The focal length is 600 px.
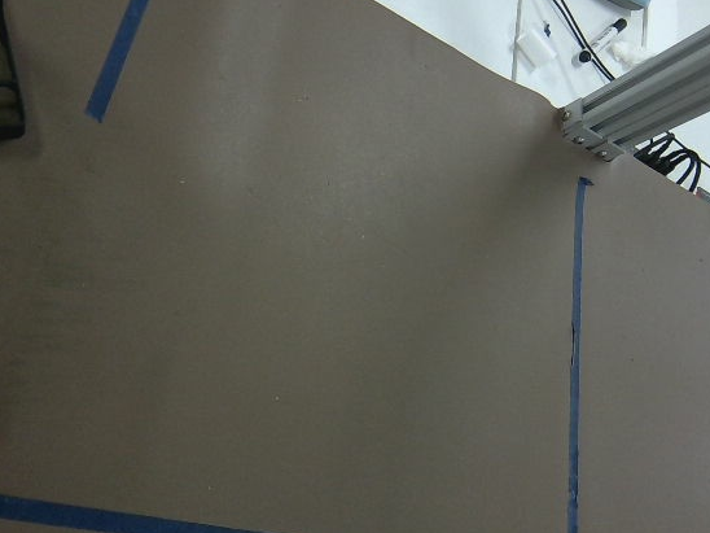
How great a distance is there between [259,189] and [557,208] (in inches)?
11.05

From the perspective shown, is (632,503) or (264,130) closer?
(264,130)

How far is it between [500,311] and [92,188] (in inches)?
11.87

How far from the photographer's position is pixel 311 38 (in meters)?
0.443

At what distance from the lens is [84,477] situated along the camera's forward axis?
30.2 centimetres

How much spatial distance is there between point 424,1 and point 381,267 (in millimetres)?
394

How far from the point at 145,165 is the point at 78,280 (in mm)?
79

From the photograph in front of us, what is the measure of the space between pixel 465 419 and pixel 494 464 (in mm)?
39

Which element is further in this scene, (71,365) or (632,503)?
(632,503)

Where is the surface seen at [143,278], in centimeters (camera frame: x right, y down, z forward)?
(-11.9, 0.7, 34.0)

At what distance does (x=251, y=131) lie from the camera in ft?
1.307

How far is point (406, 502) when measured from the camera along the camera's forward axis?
387mm

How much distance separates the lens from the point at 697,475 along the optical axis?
0.539m

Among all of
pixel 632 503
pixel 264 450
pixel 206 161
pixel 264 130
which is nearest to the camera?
pixel 264 450

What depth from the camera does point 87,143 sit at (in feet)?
1.126

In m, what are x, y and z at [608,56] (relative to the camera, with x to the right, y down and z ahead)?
(0.353, -0.292, 0.831)

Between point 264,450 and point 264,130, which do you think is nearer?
point 264,450

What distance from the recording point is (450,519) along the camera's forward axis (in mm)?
400

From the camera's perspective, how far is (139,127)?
1.183 feet

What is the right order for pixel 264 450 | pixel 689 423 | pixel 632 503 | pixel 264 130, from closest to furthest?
1. pixel 264 450
2. pixel 264 130
3. pixel 632 503
4. pixel 689 423

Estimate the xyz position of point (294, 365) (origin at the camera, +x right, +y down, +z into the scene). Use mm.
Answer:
(-37, 61, 372)

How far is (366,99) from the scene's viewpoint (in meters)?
0.454

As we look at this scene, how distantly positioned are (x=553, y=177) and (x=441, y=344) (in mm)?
211
